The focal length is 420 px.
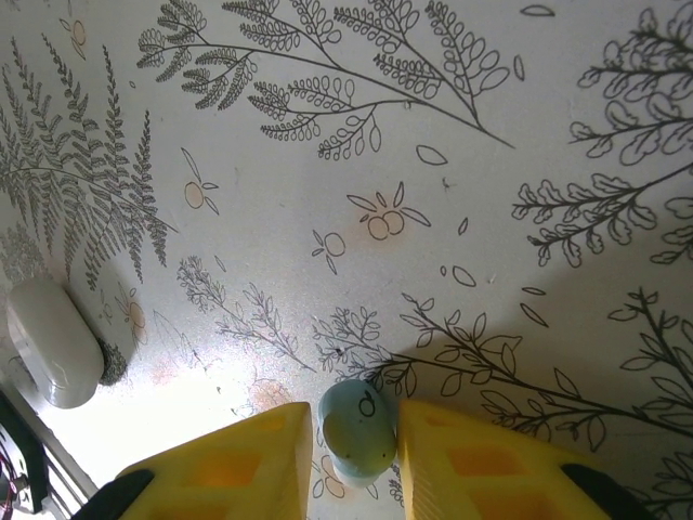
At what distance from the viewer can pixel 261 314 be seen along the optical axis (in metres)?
0.119

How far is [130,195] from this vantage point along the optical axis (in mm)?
145

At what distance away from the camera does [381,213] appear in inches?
3.47

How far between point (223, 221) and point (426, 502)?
8.7cm

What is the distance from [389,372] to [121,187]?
114 mm

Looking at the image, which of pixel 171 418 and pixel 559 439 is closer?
pixel 559 439

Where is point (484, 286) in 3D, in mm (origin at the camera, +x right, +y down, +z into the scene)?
(25, 5, 79)

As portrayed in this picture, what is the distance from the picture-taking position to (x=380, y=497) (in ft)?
0.356

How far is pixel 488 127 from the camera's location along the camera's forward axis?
0.072 meters

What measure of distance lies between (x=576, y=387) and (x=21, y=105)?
0.229 m

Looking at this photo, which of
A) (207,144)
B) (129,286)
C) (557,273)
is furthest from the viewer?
(129,286)

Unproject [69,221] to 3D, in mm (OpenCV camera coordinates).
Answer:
(-120, -16, 179)

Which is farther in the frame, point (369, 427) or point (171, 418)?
point (171, 418)

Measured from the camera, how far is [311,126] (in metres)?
0.093

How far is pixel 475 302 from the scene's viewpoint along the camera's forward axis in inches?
3.18

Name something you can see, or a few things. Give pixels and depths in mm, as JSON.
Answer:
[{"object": "white pebble", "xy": [49, 341], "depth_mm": 179}]

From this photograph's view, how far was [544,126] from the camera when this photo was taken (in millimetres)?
67

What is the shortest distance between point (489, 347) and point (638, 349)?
2.4 cm
